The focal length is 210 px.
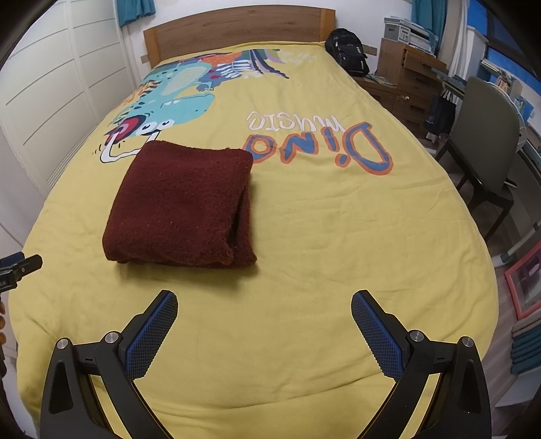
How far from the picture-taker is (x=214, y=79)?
2.814 feet

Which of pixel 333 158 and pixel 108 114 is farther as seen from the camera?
pixel 108 114

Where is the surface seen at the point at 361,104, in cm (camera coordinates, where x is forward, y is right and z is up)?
(64.1, 36.9, 49.2)

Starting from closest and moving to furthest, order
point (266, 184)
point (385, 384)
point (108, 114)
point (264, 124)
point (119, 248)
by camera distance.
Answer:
point (385, 384) → point (119, 248) → point (266, 184) → point (264, 124) → point (108, 114)

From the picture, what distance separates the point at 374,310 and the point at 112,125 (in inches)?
43.25

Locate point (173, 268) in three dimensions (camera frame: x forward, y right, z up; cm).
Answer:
(30.1, -14.4, -5.8)

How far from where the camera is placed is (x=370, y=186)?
374mm

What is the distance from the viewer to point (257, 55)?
3.283 feet

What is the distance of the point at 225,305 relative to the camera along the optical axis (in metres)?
0.27

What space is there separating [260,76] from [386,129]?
27.01 inches

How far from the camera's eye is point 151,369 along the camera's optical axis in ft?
0.70

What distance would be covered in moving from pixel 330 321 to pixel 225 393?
0.17 m

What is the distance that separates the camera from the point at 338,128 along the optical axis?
0.51 m

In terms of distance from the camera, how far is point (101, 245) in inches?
12.94

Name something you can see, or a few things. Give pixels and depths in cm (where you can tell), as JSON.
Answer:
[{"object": "black backpack", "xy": [348, 50]}, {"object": "wooden headboard", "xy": [236, 30]}, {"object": "bedspread", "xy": [338, 236], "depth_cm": 31.8}, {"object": "garment", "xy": [182, 206], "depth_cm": 28.1}, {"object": "chair", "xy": [487, 145]}]

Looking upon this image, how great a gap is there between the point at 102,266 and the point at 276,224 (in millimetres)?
338

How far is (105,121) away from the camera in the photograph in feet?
2.47

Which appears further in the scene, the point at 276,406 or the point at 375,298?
the point at 375,298
